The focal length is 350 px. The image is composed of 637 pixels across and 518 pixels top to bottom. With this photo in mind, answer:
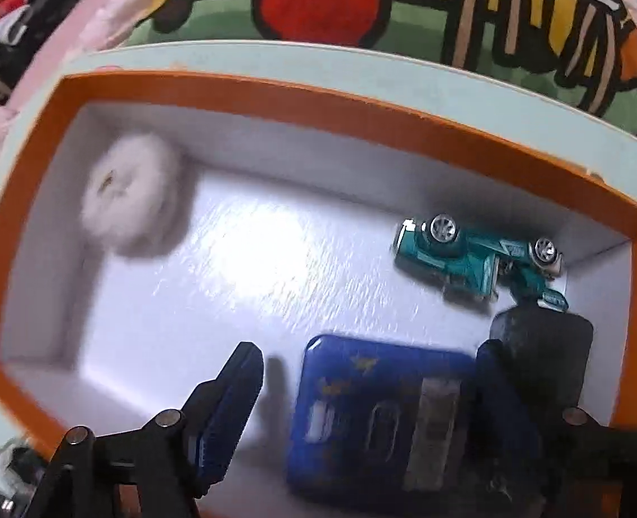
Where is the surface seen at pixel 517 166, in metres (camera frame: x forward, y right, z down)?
(0.096, 0.063, -0.030)

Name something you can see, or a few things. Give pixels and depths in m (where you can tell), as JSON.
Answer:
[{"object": "teal toy car", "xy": [469, 255], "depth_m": 0.125}, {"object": "white fluffy ball", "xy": [133, 196], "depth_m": 0.137}, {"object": "blue flat case", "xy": [367, 419]}]

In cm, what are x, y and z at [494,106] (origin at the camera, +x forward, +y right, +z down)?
(16.3, 9.5, -8.5)

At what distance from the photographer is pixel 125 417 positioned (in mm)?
141

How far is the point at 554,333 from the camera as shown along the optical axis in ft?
0.343

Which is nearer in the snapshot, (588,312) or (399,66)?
(588,312)

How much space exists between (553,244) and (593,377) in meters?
0.059

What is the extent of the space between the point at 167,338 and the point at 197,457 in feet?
0.300

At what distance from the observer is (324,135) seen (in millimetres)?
119

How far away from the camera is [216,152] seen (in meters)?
0.150

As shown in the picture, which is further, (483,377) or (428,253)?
(428,253)

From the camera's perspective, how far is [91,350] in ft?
0.487

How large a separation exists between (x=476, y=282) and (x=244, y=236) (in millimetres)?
101

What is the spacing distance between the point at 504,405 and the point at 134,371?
6.07 inches

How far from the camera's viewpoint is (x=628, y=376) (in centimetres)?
8.4

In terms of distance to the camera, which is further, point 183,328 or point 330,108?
point 183,328

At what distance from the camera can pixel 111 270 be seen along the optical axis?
6.12 inches

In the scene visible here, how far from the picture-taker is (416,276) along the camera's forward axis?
0.474ft
